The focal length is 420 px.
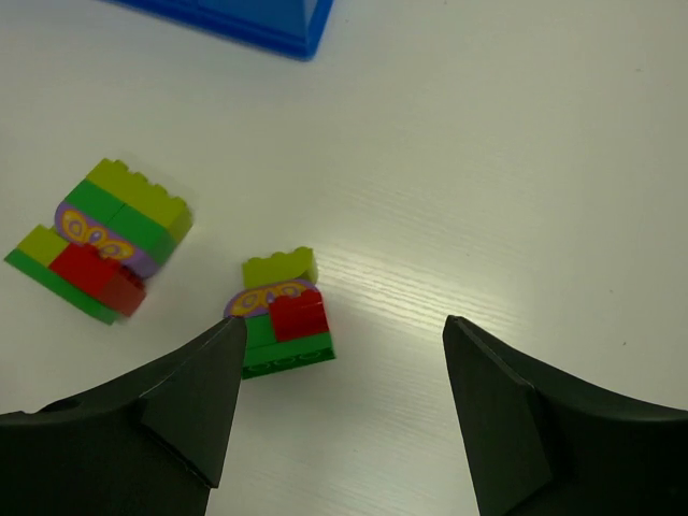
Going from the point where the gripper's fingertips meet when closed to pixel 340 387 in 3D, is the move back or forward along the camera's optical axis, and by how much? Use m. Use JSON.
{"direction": "forward", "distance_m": 0.148}

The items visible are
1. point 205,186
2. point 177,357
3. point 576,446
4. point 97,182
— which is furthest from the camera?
point 205,186

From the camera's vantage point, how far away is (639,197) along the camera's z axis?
31.6 cm

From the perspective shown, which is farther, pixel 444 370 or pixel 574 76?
pixel 574 76

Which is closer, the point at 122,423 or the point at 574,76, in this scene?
the point at 122,423

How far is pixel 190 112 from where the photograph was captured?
0.31 meters

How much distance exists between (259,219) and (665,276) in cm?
30.4

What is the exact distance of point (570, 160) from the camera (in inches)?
12.48

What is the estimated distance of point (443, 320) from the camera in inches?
11.93

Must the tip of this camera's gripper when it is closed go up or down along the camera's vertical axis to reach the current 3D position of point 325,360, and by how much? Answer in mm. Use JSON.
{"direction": "down", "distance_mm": 41}

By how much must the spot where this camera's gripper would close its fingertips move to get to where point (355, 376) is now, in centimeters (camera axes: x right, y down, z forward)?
(0.5, 5.8, 14.9)

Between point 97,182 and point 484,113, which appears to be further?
point 484,113

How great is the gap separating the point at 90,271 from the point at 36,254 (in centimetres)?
4.3

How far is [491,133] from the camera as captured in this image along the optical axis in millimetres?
317

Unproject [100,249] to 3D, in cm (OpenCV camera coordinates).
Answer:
(-15.4, -0.8, 25.7)

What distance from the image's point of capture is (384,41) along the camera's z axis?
32.0cm

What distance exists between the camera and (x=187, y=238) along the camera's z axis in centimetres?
30.2

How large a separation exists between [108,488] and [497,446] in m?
0.08

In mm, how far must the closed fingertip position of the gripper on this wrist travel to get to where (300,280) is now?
121

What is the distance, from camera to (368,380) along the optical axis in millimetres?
298

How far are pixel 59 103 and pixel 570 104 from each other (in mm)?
382

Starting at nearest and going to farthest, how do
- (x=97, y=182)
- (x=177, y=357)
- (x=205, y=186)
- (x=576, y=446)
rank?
1. (x=576, y=446)
2. (x=177, y=357)
3. (x=97, y=182)
4. (x=205, y=186)

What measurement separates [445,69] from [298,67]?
0.11 meters

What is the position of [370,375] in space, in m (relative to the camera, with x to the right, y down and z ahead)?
(0.013, 0.079, 0.298)

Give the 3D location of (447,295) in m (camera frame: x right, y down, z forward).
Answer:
(0.069, 0.023, 0.305)

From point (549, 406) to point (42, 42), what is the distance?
0.40 m

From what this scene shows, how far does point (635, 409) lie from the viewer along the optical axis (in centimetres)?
6.6
